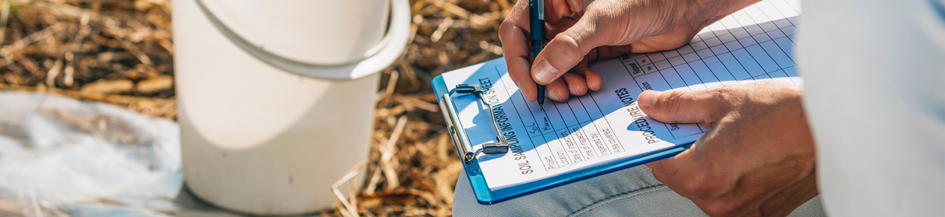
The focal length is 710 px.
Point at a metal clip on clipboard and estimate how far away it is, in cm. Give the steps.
Position in the image: (461, 131)
Opposite edges: (451, 90), (486, 154)
Size in the image = sqrt((486 - 451)**2 + (154 - 90)**2) = 73 px
Actual size ~ 6.5 cm
Distance = focal length * actual size / size in the image = 710 * 6.5 / 73 = 63.2 cm
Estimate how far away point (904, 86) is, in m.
0.438
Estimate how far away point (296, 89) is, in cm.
88.1
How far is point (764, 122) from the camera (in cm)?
55.3
